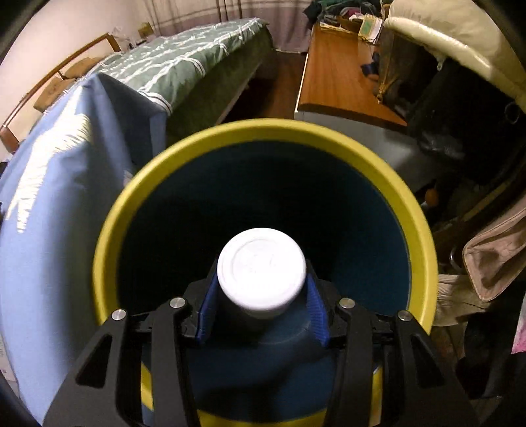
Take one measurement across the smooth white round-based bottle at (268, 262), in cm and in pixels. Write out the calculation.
Real size ≈ 4.5 cm
Edge pixels: (230, 301), (292, 239)
Apparent size = sqrt((292 - 230)^2 + (301 - 239)^2) = 88 px
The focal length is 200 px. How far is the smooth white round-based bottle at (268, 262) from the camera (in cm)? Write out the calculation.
Distance from the camera = focal length * real size / apparent size = 200 * 4.5 / 88 = 10.2 cm
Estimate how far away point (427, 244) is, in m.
0.093
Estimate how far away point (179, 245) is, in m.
0.184
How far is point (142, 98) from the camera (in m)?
0.290
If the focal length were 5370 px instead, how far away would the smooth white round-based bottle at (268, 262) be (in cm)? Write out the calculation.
Distance from the camera = focal length * real size / apparent size = 5370 * 4.5 / 88 = 274.6 cm
